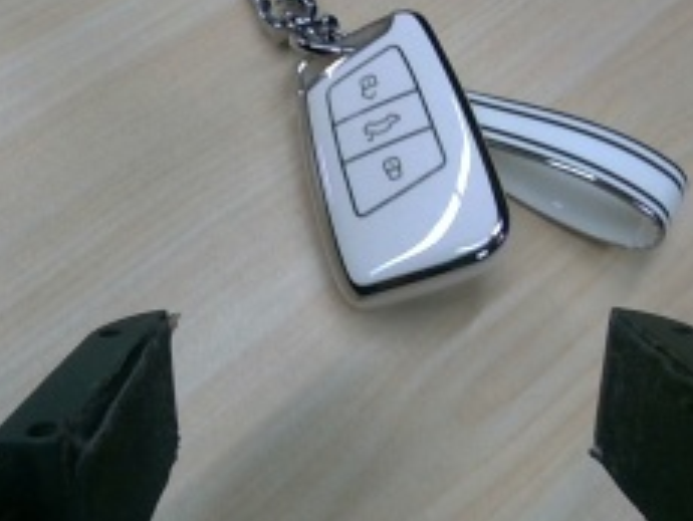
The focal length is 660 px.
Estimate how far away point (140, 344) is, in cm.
8.8
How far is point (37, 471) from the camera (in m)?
0.065
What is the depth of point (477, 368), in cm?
15.1
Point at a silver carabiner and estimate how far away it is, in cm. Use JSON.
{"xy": [290, 16], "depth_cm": 17.5}
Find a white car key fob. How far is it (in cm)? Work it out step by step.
Location: (411, 203)
Opposite edges: (318, 187), (476, 128)
Size in pixels = sqrt((476 - 318)^2 + (187 - 128)^2) = 169 px
Real size ≈ 3.7 cm
Distance = focal length * real size / size in pixels = 660 * 3.7 / 169 = 14.4 cm
